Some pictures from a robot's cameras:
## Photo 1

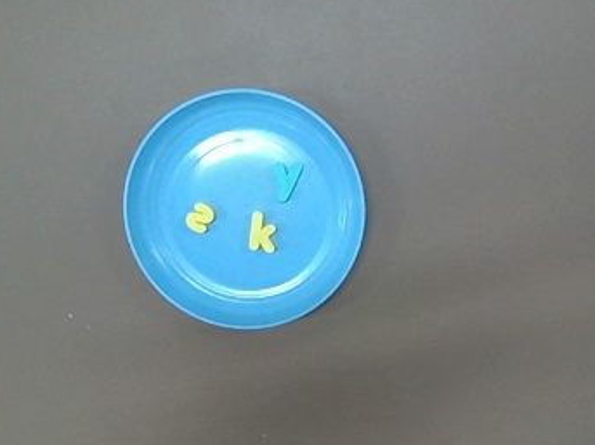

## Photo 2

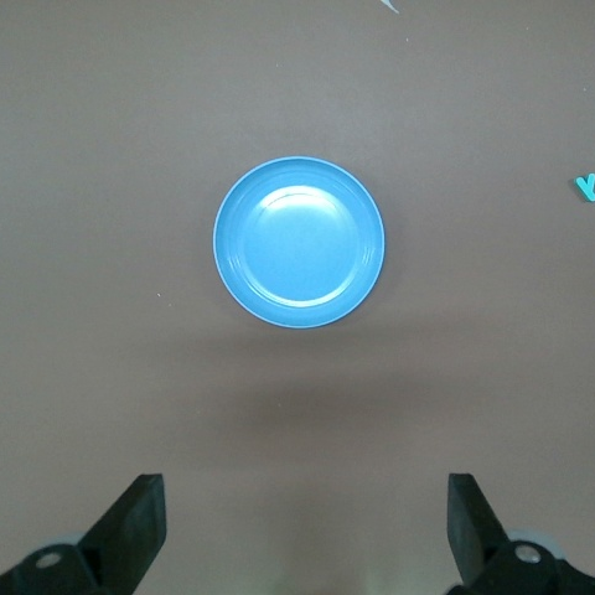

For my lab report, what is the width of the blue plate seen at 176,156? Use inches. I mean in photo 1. 7.9 inches.
